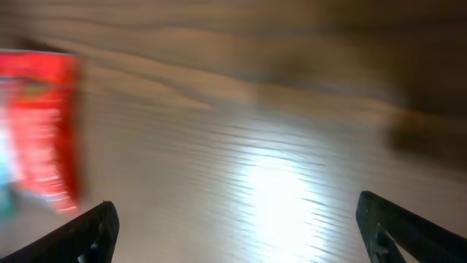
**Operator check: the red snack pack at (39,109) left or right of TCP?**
left

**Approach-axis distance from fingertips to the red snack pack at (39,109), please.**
Around 124mm to go.

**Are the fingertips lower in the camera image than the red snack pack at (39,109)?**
Yes.

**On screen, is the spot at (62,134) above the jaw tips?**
Yes.

